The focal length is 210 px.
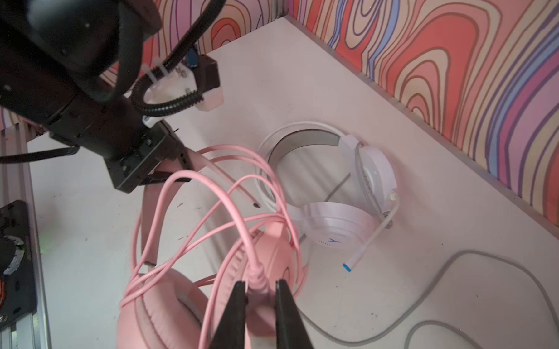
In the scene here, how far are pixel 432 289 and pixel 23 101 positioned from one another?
1.570ft

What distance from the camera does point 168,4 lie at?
0.470m

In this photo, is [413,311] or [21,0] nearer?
[21,0]

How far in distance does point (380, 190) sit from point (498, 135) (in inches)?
10.52

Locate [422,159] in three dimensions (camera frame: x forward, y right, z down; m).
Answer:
(0.415, 0.263, -0.026)

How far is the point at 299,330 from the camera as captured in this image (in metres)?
0.067

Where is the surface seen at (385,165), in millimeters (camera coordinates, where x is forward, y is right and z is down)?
(293, 139, -11)

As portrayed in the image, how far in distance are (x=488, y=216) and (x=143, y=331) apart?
49.1 cm

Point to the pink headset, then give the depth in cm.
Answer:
(155,310), 14.7 cm

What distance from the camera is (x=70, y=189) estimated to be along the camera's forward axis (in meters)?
0.371

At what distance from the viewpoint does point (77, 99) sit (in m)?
0.143

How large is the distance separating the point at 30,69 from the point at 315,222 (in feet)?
0.922

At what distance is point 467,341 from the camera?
0.974ft

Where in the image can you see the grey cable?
(466, 252)

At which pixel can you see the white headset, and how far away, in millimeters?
(336, 225), 265 millimeters

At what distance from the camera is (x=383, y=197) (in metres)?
0.294

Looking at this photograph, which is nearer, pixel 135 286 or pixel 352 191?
pixel 135 286

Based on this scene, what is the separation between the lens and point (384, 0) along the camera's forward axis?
1.400 ft

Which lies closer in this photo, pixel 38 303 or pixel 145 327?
pixel 145 327

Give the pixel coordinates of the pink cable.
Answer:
(256,271)

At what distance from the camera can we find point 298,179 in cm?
39.3
